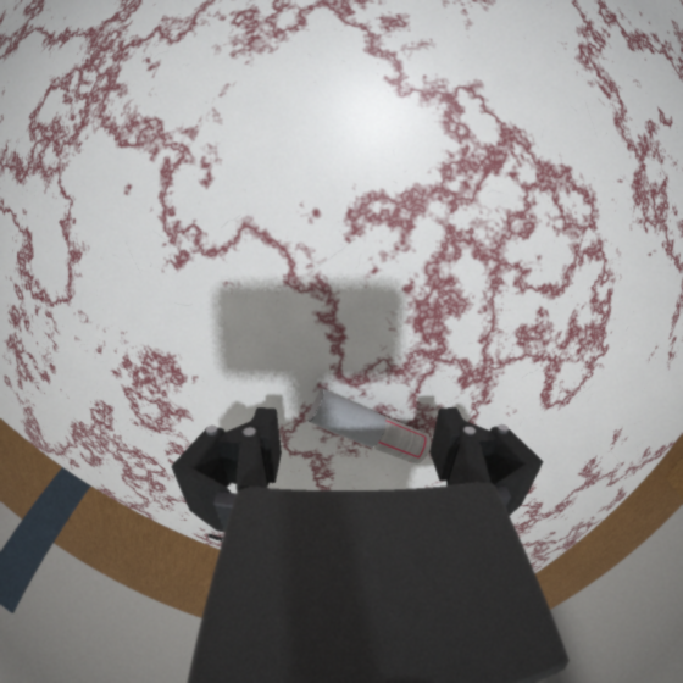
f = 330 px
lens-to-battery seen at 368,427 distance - 157 millimeters
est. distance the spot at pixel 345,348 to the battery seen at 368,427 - 41 millimeters
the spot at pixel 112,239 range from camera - 136 millimeters
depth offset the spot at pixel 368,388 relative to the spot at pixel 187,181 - 42 millimeters
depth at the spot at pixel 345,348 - 158 millimeters
